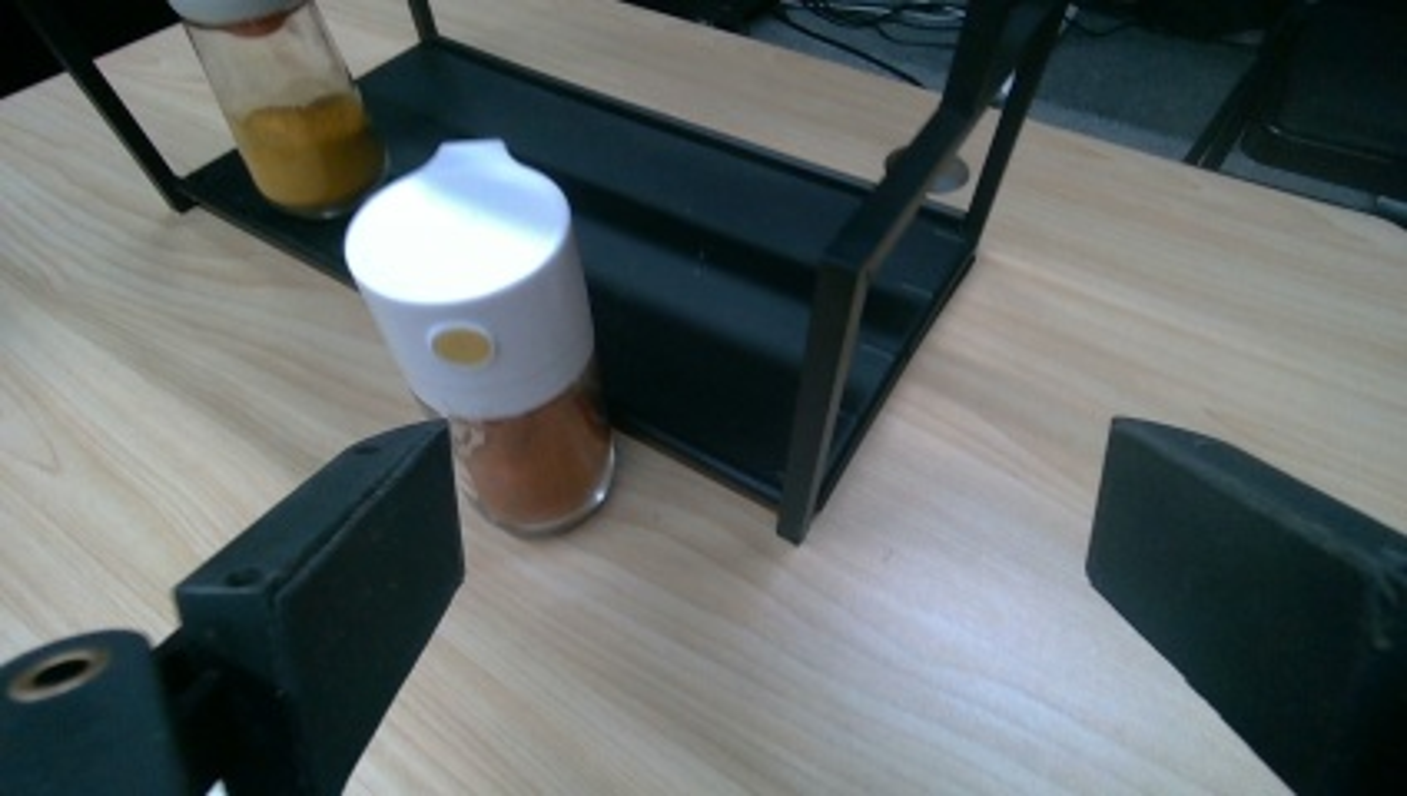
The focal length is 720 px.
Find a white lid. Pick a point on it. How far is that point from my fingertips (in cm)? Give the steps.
Where the fingertips would meet: at (759, 440), depth ≈ 11.2 cm
White lid: at (462, 247), depth ≈ 18.4 cm
Ahead = object depth − fingertip depth = 18.4 − 11.2 = 7.2 cm
Right of the fingertips ≈ -7.0 cm
Down from the fingertips ≈ -4.5 cm
Distance = √(ahead² + right² + down²) = √(7.2² + (-7.0)² + (-4.5)²) = 11.0 cm
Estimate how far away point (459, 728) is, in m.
0.236
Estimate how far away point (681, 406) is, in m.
0.300
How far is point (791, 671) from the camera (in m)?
0.247
